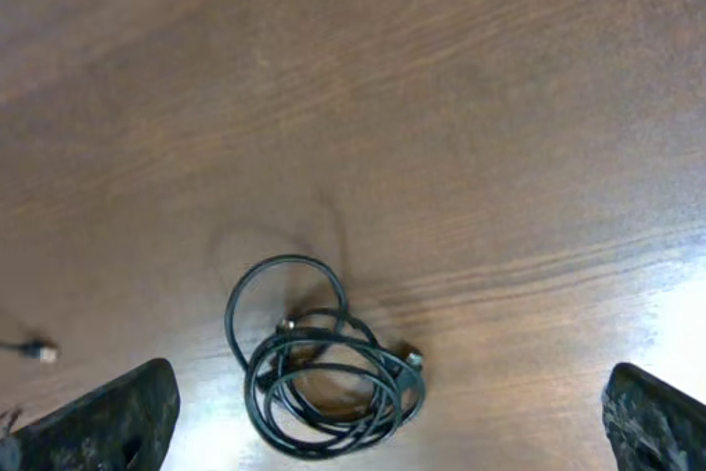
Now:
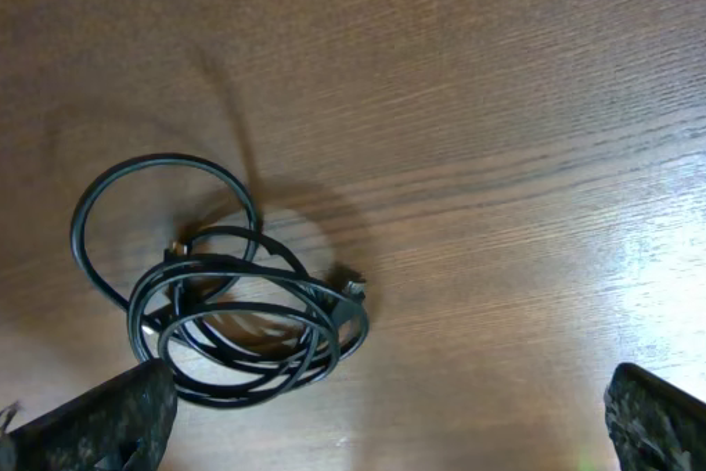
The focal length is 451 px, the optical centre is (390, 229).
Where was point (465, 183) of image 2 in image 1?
[498, 280]
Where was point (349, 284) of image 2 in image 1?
[410, 356]
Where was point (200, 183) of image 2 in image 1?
[308, 276]
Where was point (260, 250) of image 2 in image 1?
[346, 325]
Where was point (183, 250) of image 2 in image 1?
[290, 325]
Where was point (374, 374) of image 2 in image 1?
[428, 441]
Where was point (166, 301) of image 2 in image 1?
[272, 367]
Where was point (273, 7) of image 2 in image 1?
[369, 164]
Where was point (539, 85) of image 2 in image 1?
[546, 211]
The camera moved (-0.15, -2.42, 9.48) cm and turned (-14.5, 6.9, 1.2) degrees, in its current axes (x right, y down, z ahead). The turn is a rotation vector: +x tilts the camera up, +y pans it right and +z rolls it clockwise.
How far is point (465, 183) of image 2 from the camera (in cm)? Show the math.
In image 1: (498, 280)
Lens distortion: small
With the camera's turn undone = (498, 280) rotated by (14.5, -6.9, -1.2) degrees = (442, 164)
Disparity in x = 442 - 465 = -23 px
Pixels from centre = 442 - 390 = 52 px
Depth = (focal length · move right - pixels from centre · move ahead) / disparity = (451 · (-0.15) - 52 · 9.48) / (-23) = (-67.65 - 492.96) / (-23) = -560.61 / (-23) = 24.4 cm
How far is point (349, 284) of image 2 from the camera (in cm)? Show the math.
In image 1: (410, 356)
Lens distortion: small
With the camera's turn undone = (410, 356) rotated by (14.5, -6.9, -1.2) degrees = (357, 239)
Disparity in y = 239 - 284 = -45 px
Pixels from centre = 239 - 229 = 10 px
Depth = (focal length · move down - pixels from centre · move ahead) / disparity = (451 · (-2.42) - 10 · 9.48) / (-45) = (-1091.42 - 94.8) / (-45) = -1186.22 / (-45) = 26.4 cm
